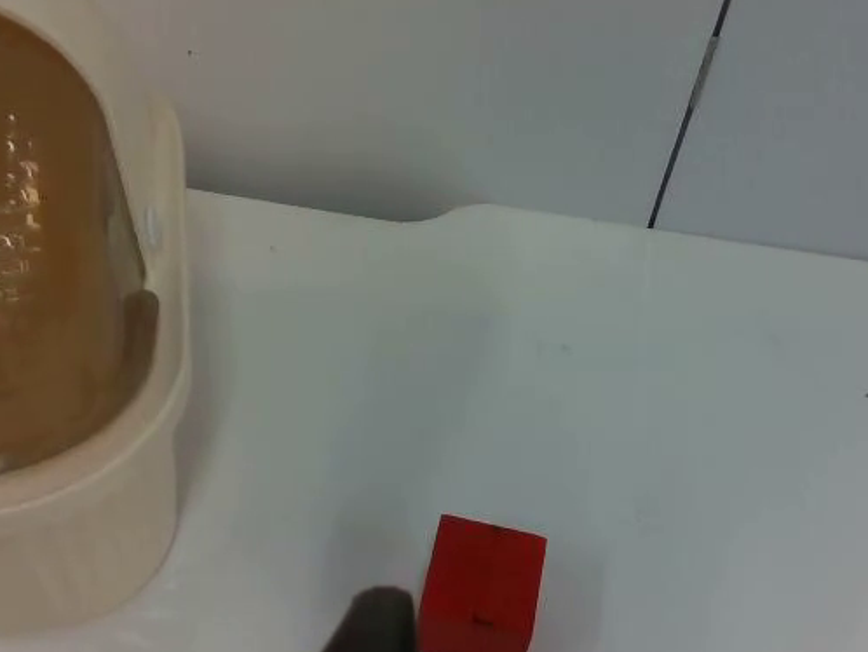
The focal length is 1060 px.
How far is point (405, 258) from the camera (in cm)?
65.4
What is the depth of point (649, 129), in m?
0.626
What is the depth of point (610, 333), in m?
0.633
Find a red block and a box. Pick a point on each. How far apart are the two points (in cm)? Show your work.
Red block: at (483, 593), depth ~ 46.3 cm
Box: at (47, 501), depth ~ 37.2 cm
Difference in the image plane ~ 16.2 cm
Depth difference = 46.3 - 37.2 = 9.1 cm
Straight-line distance = sqrt(difference in the image plane**2 + depth difference**2) = sqrt(16.2**2 + 9.1**2) = 18.6 cm
